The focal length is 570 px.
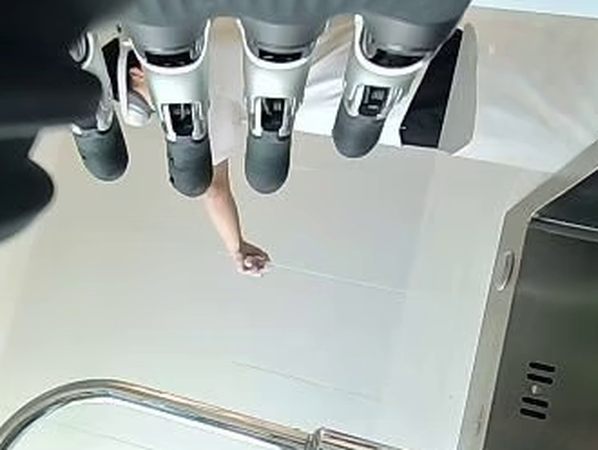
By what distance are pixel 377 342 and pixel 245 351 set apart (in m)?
0.294

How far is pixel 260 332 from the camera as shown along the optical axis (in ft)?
4.220

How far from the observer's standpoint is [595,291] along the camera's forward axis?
501mm

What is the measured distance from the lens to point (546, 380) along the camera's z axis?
1.609 ft

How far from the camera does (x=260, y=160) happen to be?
18.3 centimetres

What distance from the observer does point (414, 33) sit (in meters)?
0.115

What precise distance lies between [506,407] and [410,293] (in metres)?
0.751

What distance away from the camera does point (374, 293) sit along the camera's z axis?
1254 millimetres

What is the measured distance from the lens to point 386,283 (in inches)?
49.35

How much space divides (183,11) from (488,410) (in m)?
0.478

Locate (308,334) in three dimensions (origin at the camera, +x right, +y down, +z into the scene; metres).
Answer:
(0.021, 0.245, 1.267)

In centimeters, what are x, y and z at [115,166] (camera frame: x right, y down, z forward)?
(-7.3, -2.4, 22.1)

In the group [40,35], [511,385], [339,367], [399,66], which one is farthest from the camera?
[339,367]

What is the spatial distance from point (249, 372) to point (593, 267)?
89.6cm

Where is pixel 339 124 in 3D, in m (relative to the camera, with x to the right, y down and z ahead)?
(0.012, -0.030, 0.177)

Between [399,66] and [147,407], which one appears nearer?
[399,66]

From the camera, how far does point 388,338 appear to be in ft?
4.036

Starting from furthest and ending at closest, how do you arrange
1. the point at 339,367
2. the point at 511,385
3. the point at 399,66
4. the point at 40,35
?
the point at 339,367 → the point at 511,385 → the point at 399,66 → the point at 40,35

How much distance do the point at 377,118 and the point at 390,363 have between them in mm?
1106

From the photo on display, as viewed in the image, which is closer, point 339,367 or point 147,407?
point 147,407

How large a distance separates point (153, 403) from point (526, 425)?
1.043ft

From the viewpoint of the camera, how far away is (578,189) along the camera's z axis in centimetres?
42.5
